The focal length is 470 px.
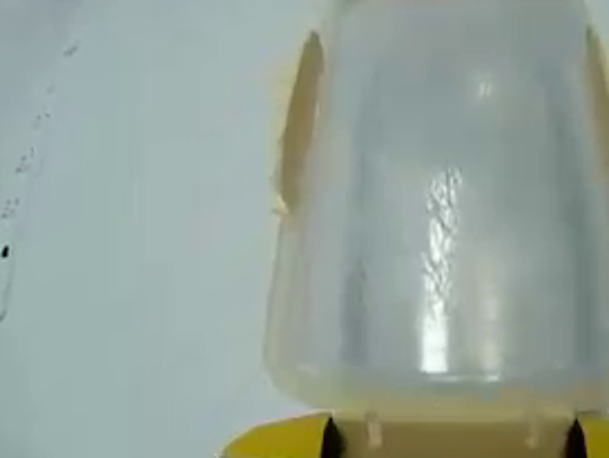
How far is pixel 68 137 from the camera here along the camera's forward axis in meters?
0.360

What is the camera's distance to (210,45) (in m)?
0.329

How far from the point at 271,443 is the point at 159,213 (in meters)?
0.208

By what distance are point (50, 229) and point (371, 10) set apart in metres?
0.279

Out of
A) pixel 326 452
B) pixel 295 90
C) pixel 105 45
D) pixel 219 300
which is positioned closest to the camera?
pixel 326 452

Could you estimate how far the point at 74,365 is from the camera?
27.0 centimetres

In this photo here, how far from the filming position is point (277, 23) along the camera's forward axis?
31.2 centimetres

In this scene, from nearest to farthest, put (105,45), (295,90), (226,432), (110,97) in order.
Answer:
(295,90) < (226,432) < (110,97) < (105,45)

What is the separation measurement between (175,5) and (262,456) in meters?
0.387

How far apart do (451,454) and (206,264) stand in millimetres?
173

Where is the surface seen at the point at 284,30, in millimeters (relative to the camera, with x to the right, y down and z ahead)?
(-20, -133, 305)

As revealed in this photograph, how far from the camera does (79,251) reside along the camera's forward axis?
0.301 m

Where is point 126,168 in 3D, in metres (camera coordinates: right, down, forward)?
(-0.127, -0.038, 0.311)

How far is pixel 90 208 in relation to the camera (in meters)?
0.312

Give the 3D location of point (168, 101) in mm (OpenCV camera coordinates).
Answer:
(-102, -86, 321)

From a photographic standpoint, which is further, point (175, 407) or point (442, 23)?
point (175, 407)

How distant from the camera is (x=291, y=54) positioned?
292 millimetres

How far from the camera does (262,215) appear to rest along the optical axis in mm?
252

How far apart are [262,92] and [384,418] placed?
22.2cm

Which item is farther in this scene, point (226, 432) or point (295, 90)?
point (226, 432)

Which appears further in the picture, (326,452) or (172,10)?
(172,10)

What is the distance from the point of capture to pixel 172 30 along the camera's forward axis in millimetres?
359
